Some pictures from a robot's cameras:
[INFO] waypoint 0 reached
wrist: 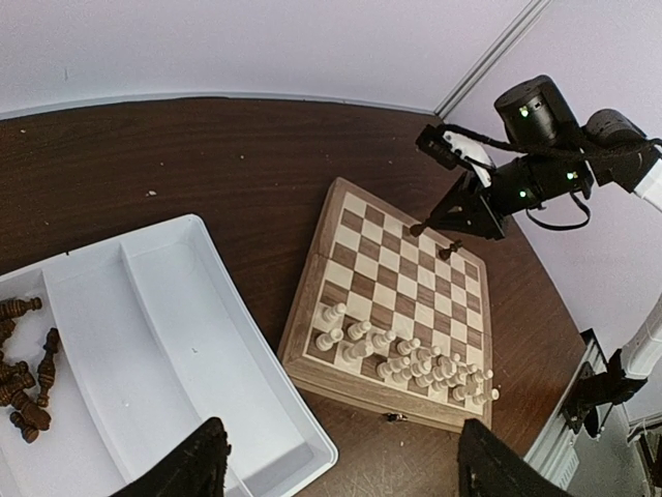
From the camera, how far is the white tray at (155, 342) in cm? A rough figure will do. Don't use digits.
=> twenty-eight centimetres
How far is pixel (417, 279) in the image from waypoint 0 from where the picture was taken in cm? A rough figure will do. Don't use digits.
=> forty-five centimetres
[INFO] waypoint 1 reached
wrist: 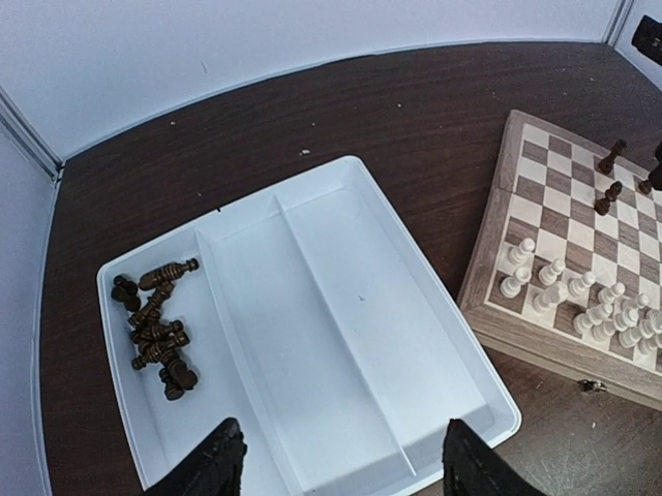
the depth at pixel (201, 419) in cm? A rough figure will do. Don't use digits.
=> twenty-five centimetres
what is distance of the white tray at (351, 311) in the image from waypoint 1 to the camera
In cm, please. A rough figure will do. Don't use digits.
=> twenty-eight centimetres
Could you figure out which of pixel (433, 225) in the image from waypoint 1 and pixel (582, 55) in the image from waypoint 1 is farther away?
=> pixel (582, 55) in the image from waypoint 1
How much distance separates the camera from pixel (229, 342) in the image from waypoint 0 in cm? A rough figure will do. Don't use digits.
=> thirty-two centimetres
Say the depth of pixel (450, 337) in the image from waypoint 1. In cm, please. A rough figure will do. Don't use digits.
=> twenty-six centimetres
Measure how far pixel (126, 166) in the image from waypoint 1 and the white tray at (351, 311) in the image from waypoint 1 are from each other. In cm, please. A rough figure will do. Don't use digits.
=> thirty-six centimetres
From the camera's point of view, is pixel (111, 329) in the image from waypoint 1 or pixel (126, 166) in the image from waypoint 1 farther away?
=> pixel (126, 166) in the image from waypoint 1
